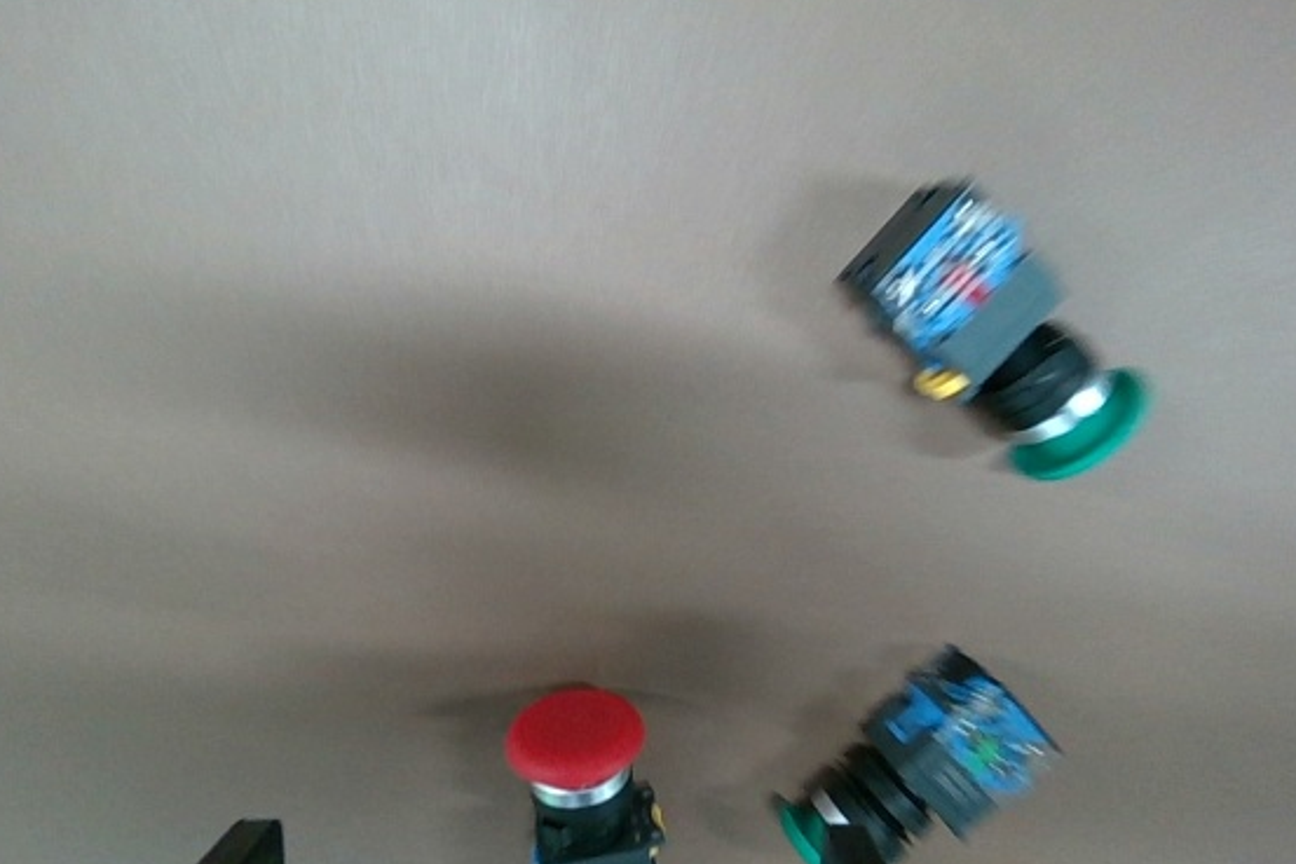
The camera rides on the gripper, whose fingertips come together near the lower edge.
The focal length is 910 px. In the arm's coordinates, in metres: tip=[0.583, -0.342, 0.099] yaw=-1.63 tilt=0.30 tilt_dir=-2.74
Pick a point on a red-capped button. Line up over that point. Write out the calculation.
Red-capped button: at (575, 736)
Where the gripper would land: (525, 593)
Error right in the picture ≈ 0.011 m
Error up in the picture ≈ -0.034 m
Picture right, in the arm's axes = (cos(yaw), sin(yaw)) = (cos(-1.63), sin(-1.63)) = (-0.059, -0.998)
Picture up, in the arm's axes = (-sin(yaw), cos(yaw)) = (0.998, -0.059)
Move = error right × picture right + error up × picture up = 0.011 × (-0.059, -0.998) + (-0.034) × (0.998, -0.059) = (-0.035, -0.009) m
Goal = tip + move = (0.583, -0.342) + (-0.035, -0.009) = (0.548, -0.351) m
Length of the move = √((-0.035)² + (-0.009)²) = 0.036 m
Lined up before the move (within 0.02 m)? 0.036 ≥ 0.02, so no
